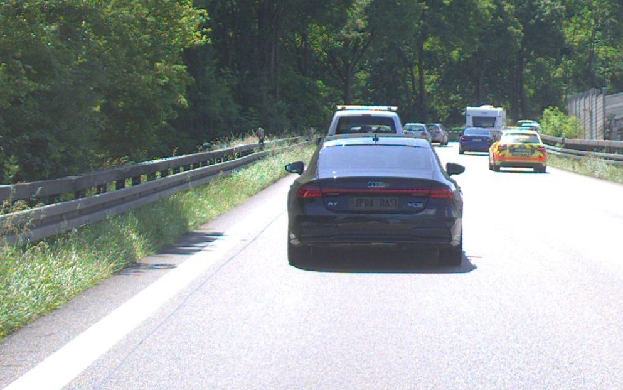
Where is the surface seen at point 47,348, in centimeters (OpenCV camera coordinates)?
(-176, 102, 1447)

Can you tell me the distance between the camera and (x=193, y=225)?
2789 cm

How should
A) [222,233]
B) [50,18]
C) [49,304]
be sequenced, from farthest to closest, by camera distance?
[222,233] → [50,18] → [49,304]

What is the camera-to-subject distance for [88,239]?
21882 mm

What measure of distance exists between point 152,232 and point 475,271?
3.88 metres

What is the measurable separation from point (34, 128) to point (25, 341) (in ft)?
45.4

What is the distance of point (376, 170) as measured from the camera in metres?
21.7

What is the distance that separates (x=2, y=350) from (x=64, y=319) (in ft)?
7.86

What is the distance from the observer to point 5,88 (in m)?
22.7

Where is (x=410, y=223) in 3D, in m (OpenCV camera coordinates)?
(0.99, 0.28, 21.60)

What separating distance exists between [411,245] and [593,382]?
8.87 metres

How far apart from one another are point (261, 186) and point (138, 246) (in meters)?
19.0

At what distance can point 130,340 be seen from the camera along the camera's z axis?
49.3 ft

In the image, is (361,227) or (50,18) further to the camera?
(50,18)

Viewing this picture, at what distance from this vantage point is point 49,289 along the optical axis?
55.5 feet

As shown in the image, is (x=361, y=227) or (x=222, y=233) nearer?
(x=361, y=227)

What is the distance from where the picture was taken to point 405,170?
857 inches

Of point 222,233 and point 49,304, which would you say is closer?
point 49,304

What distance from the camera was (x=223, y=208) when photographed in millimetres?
32588

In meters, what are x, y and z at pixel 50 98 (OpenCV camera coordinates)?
(-3.16, -1.17, 26.19)

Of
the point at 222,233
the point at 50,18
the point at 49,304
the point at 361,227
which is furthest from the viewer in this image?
the point at 222,233

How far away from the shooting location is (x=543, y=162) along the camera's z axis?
72113 millimetres

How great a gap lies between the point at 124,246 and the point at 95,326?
5936 millimetres
